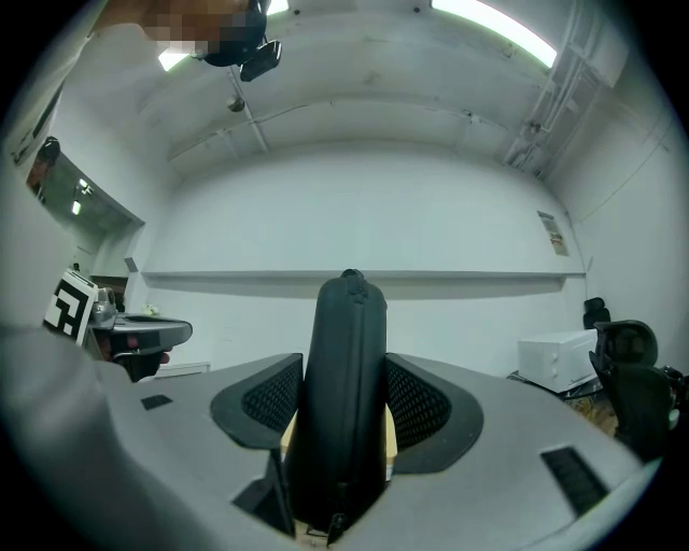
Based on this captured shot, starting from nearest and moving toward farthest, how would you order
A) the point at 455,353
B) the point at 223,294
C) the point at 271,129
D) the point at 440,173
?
1. the point at 455,353
2. the point at 223,294
3. the point at 440,173
4. the point at 271,129

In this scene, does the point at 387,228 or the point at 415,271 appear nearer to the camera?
the point at 415,271

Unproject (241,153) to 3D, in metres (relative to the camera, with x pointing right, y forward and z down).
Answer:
(-1.407, 1.713, -1.647)

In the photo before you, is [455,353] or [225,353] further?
[225,353]

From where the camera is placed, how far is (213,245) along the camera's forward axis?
1.215m

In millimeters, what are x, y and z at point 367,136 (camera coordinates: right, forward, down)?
(278, 1606, -1649)

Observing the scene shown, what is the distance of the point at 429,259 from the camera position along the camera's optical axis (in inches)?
39.96

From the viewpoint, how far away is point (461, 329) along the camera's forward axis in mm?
964

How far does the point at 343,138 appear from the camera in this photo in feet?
5.409

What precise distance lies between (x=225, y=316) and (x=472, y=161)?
10.063 feet

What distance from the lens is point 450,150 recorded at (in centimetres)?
154.0

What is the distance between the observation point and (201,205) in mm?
1481

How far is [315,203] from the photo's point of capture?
127.3cm

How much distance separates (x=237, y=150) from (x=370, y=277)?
7.930ft

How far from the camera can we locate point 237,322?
3.658ft

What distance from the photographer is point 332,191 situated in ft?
4.338

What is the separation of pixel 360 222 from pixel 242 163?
191.0 cm

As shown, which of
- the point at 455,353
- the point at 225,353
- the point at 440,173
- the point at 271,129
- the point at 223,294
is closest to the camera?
the point at 455,353

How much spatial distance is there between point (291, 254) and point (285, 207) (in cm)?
48.7

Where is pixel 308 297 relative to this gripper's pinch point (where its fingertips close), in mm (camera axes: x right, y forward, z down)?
(-251, 1035, 120)

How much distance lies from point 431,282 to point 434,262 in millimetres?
176

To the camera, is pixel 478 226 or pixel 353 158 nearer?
pixel 478 226

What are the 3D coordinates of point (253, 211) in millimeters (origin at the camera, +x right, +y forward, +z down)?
(-824, 1315, -562)

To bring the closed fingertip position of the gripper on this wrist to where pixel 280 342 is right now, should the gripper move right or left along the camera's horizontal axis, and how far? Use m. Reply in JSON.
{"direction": "left", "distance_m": 0.438}

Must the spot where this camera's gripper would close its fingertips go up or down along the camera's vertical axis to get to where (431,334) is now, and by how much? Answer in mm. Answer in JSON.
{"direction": "down", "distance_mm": 354}

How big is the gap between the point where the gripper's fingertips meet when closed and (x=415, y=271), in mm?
1010

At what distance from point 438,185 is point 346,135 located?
4.086 feet
